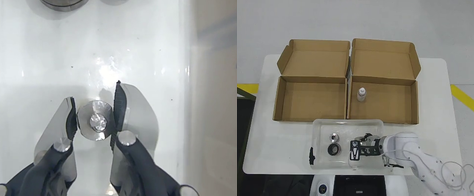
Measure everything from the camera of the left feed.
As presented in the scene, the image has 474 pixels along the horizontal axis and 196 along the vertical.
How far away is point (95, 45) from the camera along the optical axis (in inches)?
5.96

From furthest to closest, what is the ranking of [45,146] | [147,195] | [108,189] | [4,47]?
1. [108,189]
2. [4,47]
3. [45,146]
4. [147,195]

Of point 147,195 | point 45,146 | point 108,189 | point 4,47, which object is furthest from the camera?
point 108,189

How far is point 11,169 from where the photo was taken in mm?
146

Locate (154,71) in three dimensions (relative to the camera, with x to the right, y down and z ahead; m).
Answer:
(0.031, -0.024, 0.161)

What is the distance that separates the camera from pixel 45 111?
0.484 feet

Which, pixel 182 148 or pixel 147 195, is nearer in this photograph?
pixel 147 195

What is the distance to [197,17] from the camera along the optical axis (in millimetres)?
151

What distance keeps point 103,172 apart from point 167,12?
154 millimetres

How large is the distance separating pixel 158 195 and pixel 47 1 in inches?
5.68

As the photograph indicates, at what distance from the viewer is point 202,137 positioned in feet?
0.502

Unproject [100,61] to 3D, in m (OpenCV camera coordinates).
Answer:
(-0.017, -0.032, 0.153)

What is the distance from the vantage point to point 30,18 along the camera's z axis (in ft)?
0.462

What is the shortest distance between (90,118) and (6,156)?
9.3cm

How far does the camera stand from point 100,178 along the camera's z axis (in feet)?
0.519

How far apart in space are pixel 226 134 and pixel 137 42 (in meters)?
0.100

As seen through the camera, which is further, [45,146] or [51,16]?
[51,16]

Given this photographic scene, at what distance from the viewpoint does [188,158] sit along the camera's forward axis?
0.166 metres

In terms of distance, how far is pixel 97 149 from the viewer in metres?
0.157

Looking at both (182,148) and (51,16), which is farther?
(182,148)

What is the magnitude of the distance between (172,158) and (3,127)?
0.503ft

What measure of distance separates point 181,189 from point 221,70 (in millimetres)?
93

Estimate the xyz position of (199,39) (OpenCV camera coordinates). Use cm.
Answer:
(6.6, -4.8, 15.1)
